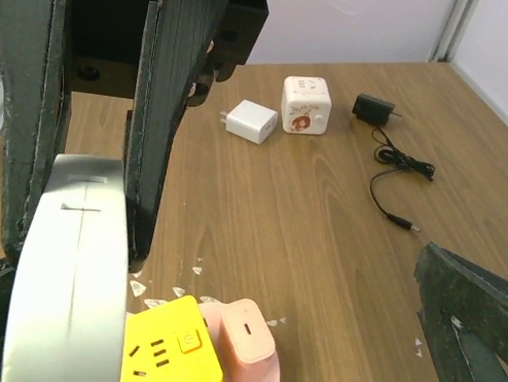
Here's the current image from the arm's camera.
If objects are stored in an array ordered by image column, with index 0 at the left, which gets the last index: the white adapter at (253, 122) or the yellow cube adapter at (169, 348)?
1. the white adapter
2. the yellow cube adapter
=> 1
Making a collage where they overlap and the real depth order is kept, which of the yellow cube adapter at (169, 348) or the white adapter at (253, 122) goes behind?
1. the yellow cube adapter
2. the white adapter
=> 2
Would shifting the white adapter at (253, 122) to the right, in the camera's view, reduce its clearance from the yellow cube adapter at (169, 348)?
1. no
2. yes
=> 1
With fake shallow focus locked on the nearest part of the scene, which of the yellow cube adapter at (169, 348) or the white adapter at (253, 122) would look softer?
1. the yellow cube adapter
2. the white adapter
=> 2
